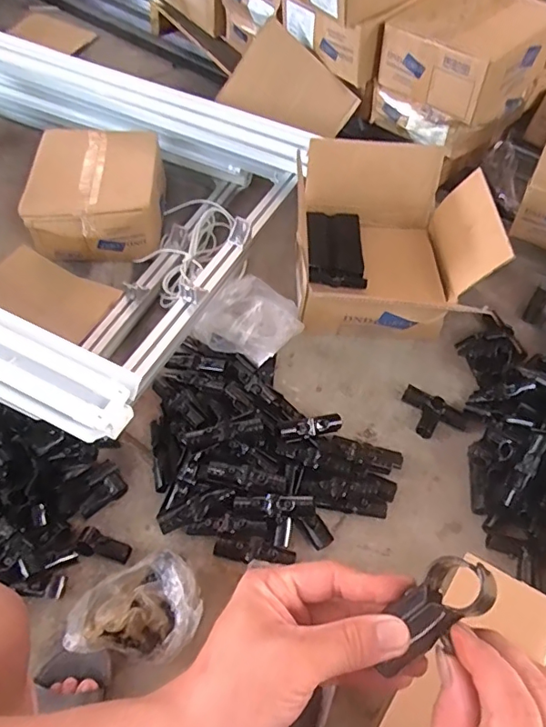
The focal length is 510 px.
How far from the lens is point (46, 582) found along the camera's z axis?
762 millimetres

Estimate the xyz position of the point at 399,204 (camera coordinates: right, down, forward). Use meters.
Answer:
(0.301, -0.378, 1.204)

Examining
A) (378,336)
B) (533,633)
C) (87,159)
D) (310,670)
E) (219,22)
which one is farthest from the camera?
(219,22)

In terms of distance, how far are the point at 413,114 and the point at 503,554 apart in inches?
40.83

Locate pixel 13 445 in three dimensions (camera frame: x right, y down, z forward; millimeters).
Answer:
(-448, 142, 876)

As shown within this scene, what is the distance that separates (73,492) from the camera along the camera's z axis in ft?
2.762

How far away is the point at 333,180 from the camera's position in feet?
3.824

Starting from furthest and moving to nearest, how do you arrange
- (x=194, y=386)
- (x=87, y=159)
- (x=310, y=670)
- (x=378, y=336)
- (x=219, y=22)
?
(x=219, y=22), (x=87, y=159), (x=378, y=336), (x=194, y=386), (x=310, y=670)

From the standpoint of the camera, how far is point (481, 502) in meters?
0.871

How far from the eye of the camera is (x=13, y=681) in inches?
13.76

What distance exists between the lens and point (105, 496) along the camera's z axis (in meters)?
0.850

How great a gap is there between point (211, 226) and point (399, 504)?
31.08 inches

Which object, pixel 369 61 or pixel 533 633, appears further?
pixel 369 61

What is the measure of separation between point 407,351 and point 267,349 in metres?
0.306

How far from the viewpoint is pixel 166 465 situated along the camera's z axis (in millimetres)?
876

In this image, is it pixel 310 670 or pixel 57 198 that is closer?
pixel 310 670

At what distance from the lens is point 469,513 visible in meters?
0.877

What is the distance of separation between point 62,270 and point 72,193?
18.6cm

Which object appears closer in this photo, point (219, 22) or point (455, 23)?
point (455, 23)

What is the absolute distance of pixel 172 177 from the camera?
1.392 meters

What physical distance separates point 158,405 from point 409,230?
72.1cm

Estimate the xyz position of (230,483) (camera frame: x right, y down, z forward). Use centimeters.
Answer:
(-7.0, 19.9, 83.8)

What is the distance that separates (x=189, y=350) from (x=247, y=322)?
13.9cm
